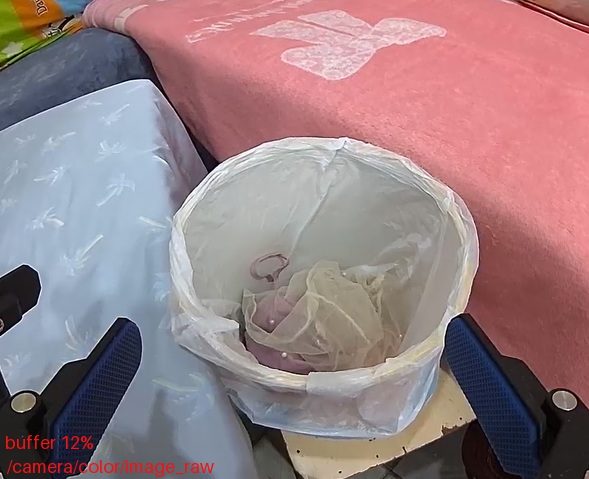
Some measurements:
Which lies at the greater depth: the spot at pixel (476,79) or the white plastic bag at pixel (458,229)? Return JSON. {"value": "spot at pixel (476,79)"}
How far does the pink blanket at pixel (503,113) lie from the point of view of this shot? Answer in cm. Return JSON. {"value_cm": 35.2}
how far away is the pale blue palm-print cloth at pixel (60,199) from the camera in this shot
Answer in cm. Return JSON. {"value_cm": 37.2}
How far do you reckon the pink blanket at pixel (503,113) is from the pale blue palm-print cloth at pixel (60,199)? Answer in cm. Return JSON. {"value_cm": 50.9}
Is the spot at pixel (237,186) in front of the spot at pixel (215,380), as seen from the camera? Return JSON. {"value": false}
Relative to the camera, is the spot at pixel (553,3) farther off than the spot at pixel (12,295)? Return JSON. {"value": true}
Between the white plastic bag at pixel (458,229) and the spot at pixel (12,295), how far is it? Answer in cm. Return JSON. {"value_cm": 30.1}
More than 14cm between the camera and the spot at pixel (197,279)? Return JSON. {"value": true}
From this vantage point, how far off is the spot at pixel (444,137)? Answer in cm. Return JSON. {"value_cm": 32.8}
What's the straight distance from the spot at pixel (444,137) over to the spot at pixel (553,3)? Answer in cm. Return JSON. {"value_cm": 66.4}
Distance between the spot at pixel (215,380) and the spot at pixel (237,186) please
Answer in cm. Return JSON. {"value_cm": 19.3}
